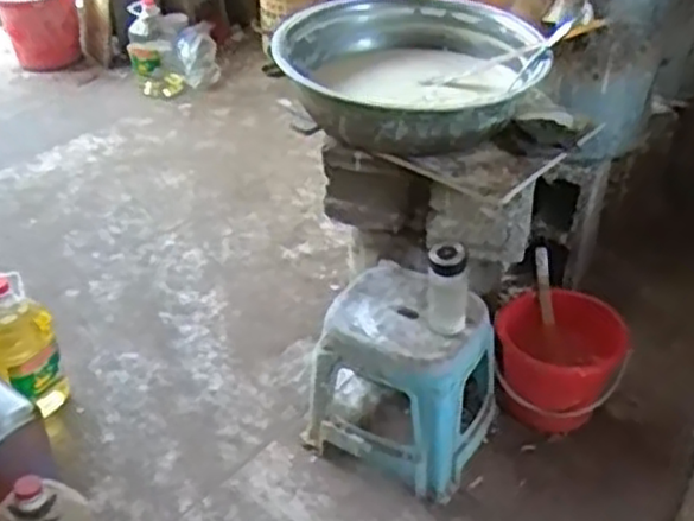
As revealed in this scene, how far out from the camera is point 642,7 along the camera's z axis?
6.242 ft

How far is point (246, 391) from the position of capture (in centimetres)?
197.8

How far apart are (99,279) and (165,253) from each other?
20.4cm

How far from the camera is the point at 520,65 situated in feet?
6.03

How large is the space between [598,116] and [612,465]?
0.80m

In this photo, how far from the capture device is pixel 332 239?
8.160ft

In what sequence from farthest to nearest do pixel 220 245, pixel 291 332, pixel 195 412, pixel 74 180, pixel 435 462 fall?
pixel 74 180 → pixel 220 245 → pixel 291 332 → pixel 195 412 → pixel 435 462

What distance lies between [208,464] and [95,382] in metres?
0.40

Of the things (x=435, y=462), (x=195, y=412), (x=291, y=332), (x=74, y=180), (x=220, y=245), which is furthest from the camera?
(x=74, y=180)

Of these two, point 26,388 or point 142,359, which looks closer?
point 26,388

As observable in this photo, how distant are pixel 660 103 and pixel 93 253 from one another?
1.66 m

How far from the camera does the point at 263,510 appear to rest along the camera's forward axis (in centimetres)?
169.8

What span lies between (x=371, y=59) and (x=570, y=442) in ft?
3.20

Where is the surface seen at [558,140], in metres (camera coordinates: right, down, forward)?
(0.432, -0.245, 1.726)

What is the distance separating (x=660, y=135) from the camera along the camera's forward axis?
2.50 meters

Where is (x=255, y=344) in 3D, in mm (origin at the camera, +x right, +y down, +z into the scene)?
(-237, 218, 2179)

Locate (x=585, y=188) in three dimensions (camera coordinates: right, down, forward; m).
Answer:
(0.594, -0.180, 2.102)

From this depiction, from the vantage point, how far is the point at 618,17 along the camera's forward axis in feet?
6.26

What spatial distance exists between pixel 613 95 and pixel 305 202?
1013 mm

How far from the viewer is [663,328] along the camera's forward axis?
2.32 meters

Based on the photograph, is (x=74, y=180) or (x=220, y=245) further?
(x=74, y=180)

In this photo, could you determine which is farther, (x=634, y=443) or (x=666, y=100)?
(x=666, y=100)

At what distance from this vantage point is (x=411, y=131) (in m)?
1.60
